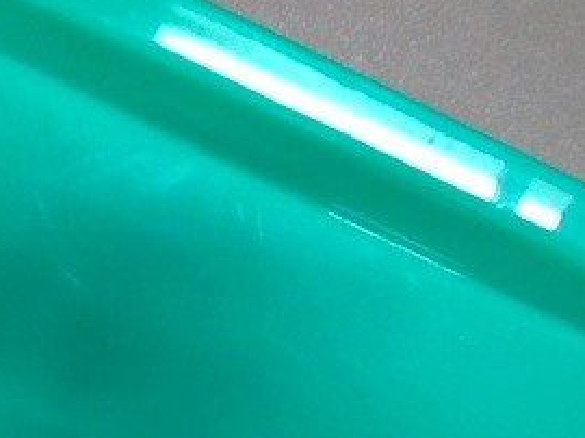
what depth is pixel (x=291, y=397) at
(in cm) 19.6 cm
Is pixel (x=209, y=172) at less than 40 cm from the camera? Yep
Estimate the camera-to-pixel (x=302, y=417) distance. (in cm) 19.7 cm
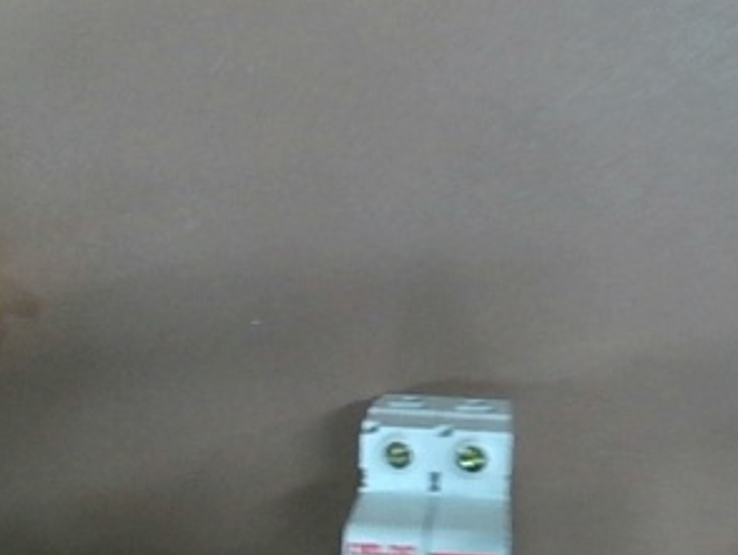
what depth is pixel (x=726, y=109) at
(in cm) 25.4 cm
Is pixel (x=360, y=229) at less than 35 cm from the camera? Yep
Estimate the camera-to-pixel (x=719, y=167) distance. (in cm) 25.6 cm
